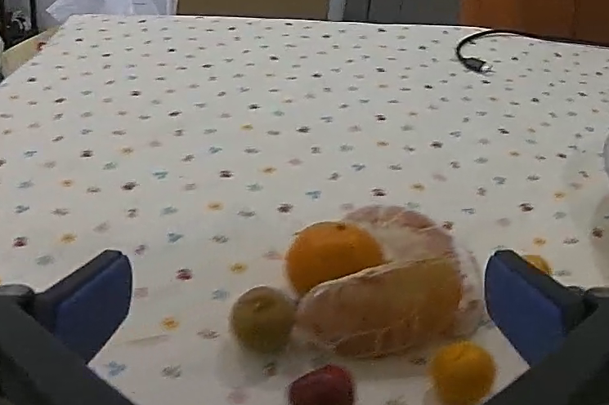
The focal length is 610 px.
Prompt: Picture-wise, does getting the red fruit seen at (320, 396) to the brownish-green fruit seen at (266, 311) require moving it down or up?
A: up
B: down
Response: A: up

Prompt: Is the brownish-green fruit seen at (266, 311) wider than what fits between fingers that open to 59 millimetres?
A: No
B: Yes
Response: A: No

